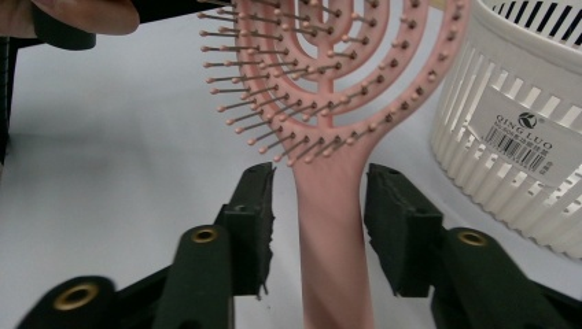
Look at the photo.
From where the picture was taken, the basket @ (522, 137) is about 5.5 inches away.
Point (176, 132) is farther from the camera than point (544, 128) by 4.7 inches.
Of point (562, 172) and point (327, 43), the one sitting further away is point (562, 172).
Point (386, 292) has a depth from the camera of 6.0 inches.
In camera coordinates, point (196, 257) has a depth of 2.4 inches.
